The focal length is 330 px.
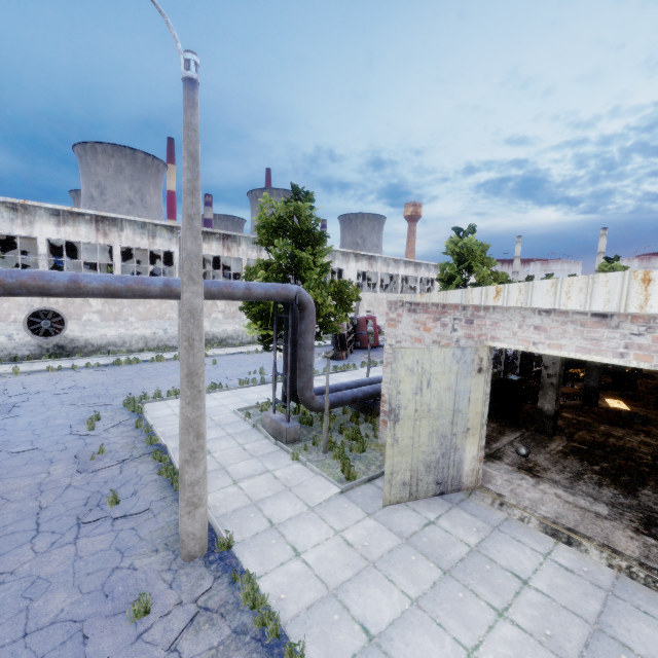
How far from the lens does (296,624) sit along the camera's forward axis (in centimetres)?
512

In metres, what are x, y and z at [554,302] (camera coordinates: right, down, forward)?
(4.83, -0.56, 7.04)

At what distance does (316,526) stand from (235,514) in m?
1.89

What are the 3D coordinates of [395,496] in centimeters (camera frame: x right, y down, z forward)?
(160, 404, 795)

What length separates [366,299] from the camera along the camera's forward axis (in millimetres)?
40281

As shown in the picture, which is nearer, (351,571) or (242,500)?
(351,571)

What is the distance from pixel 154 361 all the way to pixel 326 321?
15.0 m

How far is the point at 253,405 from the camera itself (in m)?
14.4

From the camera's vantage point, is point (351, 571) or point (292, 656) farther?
point (351, 571)

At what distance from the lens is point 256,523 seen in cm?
730

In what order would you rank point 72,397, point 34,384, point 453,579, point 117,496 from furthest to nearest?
point 34,384 → point 72,397 → point 117,496 → point 453,579

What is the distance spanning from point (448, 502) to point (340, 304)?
7662mm

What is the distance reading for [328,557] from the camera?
6.44 meters

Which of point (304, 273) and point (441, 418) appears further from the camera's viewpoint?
point (304, 273)

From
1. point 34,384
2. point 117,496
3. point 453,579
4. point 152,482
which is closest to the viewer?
point 453,579

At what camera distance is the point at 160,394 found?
1508cm

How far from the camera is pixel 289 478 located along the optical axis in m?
9.12

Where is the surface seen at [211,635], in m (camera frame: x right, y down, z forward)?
(-1.76, 4.58, 4.91)

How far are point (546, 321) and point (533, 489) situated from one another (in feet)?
15.7

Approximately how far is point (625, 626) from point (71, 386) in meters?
20.9

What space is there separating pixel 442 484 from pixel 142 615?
667cm

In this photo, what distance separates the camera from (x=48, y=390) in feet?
51.9

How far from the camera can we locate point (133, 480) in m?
8.73
